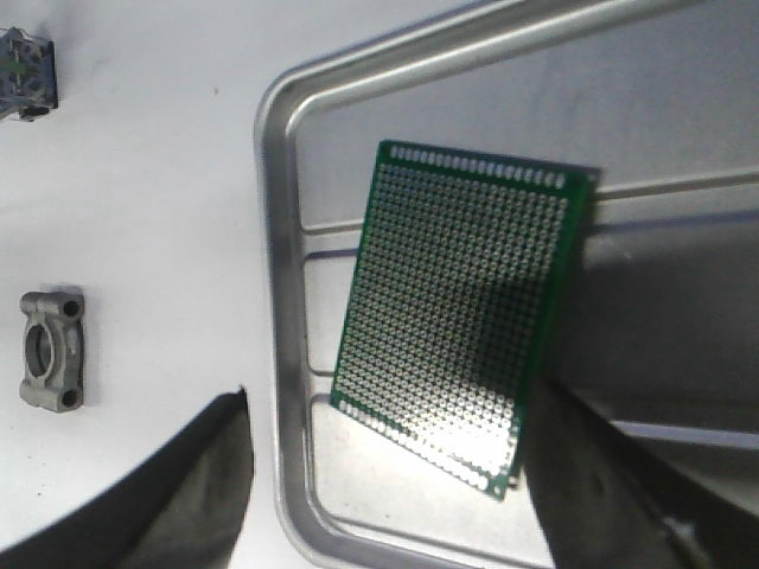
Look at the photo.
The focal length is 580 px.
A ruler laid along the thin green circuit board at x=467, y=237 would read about 0.082 metres.
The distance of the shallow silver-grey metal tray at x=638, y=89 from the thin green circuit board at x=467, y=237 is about 0.050 metres.
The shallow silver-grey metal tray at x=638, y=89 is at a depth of 0.126 metres.
